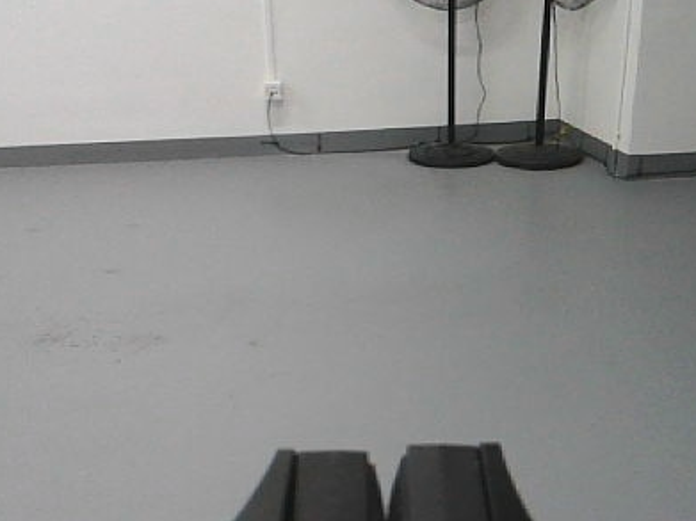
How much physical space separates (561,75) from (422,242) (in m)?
1.646

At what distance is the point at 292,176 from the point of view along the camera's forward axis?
3753 mm

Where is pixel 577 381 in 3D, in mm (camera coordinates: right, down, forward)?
(533, 282, 2014)

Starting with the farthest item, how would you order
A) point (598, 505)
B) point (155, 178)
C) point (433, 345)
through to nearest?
1. point (155, 178)
2. point (433, 345)
3. point (598, 505)

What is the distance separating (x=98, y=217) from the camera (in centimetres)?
327.0

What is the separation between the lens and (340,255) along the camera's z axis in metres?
2.855

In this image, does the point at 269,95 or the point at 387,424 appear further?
the point at 269,95

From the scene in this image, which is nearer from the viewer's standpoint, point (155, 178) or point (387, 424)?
point (387, 424)

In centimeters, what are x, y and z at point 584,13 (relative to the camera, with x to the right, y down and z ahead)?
(104.6, -109.2, 389.0)

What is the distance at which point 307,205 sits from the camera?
338.2 cm

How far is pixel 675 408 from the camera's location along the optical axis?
189.2 cm

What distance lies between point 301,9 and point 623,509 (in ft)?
9.627

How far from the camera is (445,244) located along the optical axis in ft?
9.593

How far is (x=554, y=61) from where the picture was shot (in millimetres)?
4158

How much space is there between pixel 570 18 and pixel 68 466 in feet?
10.297

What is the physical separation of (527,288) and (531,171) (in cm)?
134.4

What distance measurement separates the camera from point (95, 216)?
329.5 cm

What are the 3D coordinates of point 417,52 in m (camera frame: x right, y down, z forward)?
(0.321, -0.957, 4.067)

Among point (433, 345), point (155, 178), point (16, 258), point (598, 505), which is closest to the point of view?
point (598, 505)

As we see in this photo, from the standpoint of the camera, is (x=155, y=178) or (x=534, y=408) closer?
(x=534, y=408)

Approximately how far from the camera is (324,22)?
3.977 meters

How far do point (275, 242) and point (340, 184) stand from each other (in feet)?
2.435

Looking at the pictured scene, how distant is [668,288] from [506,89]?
6.185 feet
